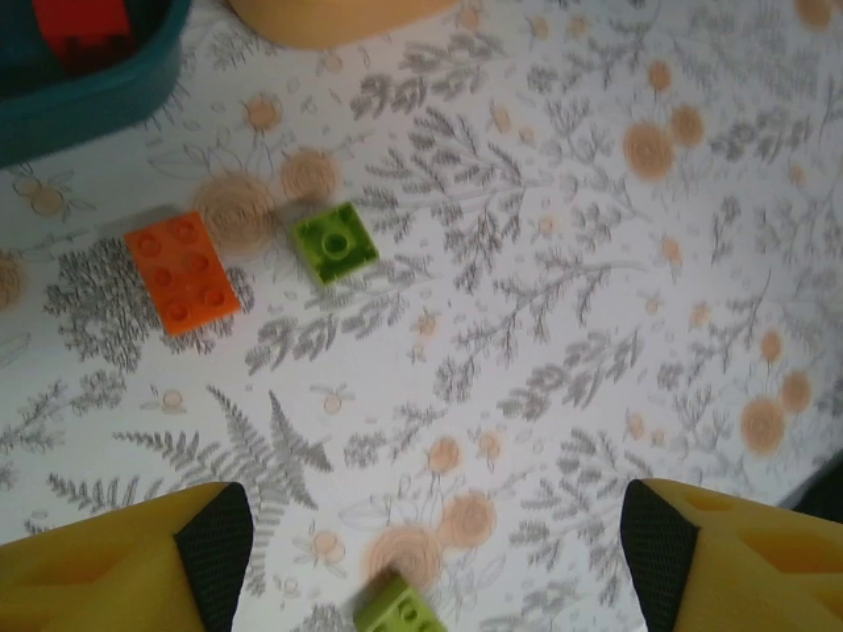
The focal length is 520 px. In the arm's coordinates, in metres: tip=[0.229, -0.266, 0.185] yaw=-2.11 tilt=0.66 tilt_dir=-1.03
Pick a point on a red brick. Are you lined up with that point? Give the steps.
Red brick: at (79, 23)
Going straight down, the gripper lands at: (316, 427)
Offset right in the image ≈ -0.100 m
Offset up in the image ≈ 0.165 m
Image right, in the arm's axes = (cos(yaw), sin(yaw)) = (cos(-2.11), sin(-2.11)) = (-0.513, -0.858)
Image up, in the arm's axes = (-sin(yaw), cos(yaw)) = (0.858, -0.513)
Move = offset right * image right + offset up * image up = -0.100 * (-0.513, -0.858) + 0.165 * (0.858, -0.513) = (0.193, 0.001) m
New position = tip + move = (0.229, -0.266) + (0.193, 0.001) = (0.422, -0.265) m
Length of the move = sqrt(0.193^2 + 0.001^2) = 0.193 m
Lined up (within 0.02 m)? 0.193 >= 0.02, so no
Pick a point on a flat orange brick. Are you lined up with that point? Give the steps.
Flat orange brick: at (182, 273)
Going straight down, the gripper lands at: (316, 427)
Offset right in the image ≈ -0.060 m
Offset up in the image ≈ 0.070 m
Image right, in the arm's axes = (cos(yaw), sin(yaw)) = (cos(-2.11), sin(-2.11)) = (-0.513, -0.858)
Image up, in the arm's axes = (-sin(yaw), cos(yaw)) = (0.858, -0.513)
Move = offset right * image right + offset up * image up = -0.060 * (-0.513, -0.858) + 0.070 * (0.858, -0.513) = (0.091, 0.016) m
New position = tip + move = (0.229, -0.266) + (0.091, 0.016) = (0.320, -0.250) m
Length of the move = sqrt(0.091^2 + 0.016^2) = 0.092 m
Lined up (within 0.02 m)? 0.092 >= 0.02, so no
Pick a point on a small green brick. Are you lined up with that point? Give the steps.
Small green brick: at (335, 245)
Going straight down, the gripper lands at: (316, 427)
Offset right in the image ≈ 0.006 m
Offset up in the image ≈ 0.086 m
Image right, in the arm's axes = (cos(yaw), sin(yaw)) = (cos(-2.11), sin(-2.11)) = (-0.513, -0.858)
Image up, in the arm's axes = (-sin(yaw), cos(yaw)) = (0.858, -0.513)
Move = offset right * image right + offset up * image up = 0.006 * (-0.513, -0.858) + 0.086 * (0.858, -0.513) = (0.071, -0.049) m
New position = tip + move = (0.229, -0.266) + (0.071, -0.049) = (0.300, -0.315) m
Length of the move = sqrt(0.071^2 + (-0.049)^2) = 0.086 m
Lined up (within 0.02 m)? 0.086 >= 0.02, so no
